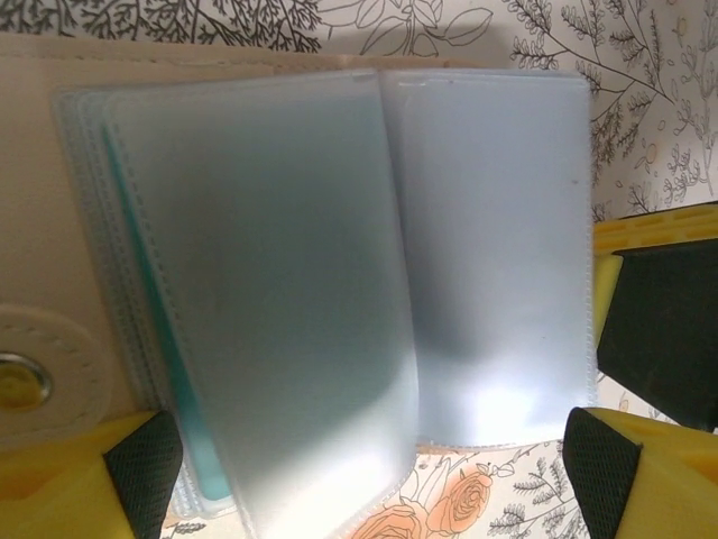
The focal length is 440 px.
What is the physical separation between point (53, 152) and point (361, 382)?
0.077 metres

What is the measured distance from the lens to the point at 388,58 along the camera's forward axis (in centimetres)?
11.3

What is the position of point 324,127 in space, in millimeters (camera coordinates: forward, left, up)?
(90, 8, 29)

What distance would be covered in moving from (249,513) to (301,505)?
1.2 centimetres

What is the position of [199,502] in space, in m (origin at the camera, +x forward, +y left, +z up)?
(0.105, 0.040, -0.056)

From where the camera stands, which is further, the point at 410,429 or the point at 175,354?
the point at 410,429

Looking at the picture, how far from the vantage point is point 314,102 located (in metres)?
0.088

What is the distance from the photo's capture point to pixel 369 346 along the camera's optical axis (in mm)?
102

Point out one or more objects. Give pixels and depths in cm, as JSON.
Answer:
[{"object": "tan cover", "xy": [45, 225], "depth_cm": 8.0}, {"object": "teal credit card", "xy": [199, 441], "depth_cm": 9.5}]

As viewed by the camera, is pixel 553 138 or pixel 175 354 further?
pixel 553 138

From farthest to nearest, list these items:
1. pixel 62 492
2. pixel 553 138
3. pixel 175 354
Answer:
1. pixel 553 138
2. pixel 175 354
3. pixel 62 492

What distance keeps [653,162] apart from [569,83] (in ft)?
0.397

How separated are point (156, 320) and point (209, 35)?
0.059m

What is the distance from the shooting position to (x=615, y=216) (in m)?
0.191

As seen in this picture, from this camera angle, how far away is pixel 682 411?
121mm

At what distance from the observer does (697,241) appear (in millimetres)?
117

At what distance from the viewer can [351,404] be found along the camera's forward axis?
0.334ft

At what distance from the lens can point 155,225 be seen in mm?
78
